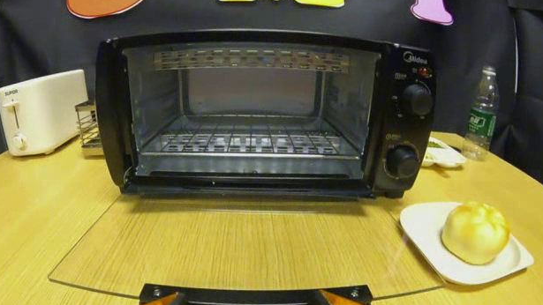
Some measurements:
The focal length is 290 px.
Please give distance of the spot at pixel (422, 92) from the small white plate @ (431, 247). In millimeters, please.
158
Please give distance of the toaster @ (39, 112) from the spot at pixel (302, 281). In millimeters, please.
479
Please give distance of the spot at pixel (305, 174) from the spot at pixel (162, 103). In millimeters, please.
210
Please give distance of the spot at pixel (274, 194) from the spot at pixel (28, 179). In millimeters, please.
360
Is it the toaster @ (39, 112) or the small white plate @ (431, 247) that's farther from the camera?
toaster
What distance separates the spot at pixel (274, 194) from the camera? In millimeters, please.
276
Between the spot at pixel (422, 92) and the spot at pixel (305, 174), what's closest to the camera?
spot at pixel (422, 92)
If I'm looking through this camera, how far away is the spot at pixel (28, 179)? In millimeters, please.
300
